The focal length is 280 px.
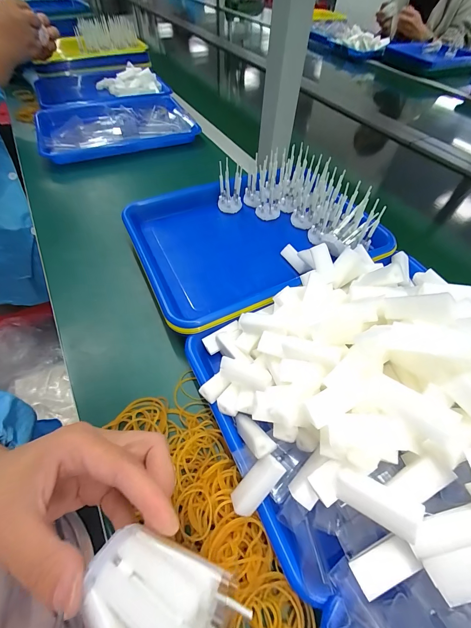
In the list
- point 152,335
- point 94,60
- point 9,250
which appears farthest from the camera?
point 94,60

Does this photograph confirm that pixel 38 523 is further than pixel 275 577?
No

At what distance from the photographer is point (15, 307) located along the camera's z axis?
100.7cm

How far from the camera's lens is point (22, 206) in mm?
747

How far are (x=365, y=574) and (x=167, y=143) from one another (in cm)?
74.0

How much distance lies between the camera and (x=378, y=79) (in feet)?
4.560

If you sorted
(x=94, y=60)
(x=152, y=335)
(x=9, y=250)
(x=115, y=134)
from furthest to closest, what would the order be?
1. (x=94, y=60)
2. (x=9, y=250)
3. (x=115, y=134)
4. (x=152, y=335)

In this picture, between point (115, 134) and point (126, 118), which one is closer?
point (115, 134)

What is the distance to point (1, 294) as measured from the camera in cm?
90.3

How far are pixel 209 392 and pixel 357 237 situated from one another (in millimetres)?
292

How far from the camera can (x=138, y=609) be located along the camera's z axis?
11.6cm

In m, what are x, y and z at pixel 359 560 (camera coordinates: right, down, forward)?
(0.077, 0.152, 0.171)

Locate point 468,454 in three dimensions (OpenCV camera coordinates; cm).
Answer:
(13.0, 7.8, 15.5)

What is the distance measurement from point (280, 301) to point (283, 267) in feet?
0.427

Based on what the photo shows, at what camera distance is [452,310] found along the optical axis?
190 mm

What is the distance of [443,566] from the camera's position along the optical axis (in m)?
0.149

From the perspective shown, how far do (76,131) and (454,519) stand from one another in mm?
834

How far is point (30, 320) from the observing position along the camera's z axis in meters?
1.061

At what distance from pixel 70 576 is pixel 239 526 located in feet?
0.398

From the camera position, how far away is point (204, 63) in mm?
1923

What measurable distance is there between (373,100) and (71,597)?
89.40 inches

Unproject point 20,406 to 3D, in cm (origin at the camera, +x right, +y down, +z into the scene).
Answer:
(-20.6, 8.8, 26.5)

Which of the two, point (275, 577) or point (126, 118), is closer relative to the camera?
point (275, 577)
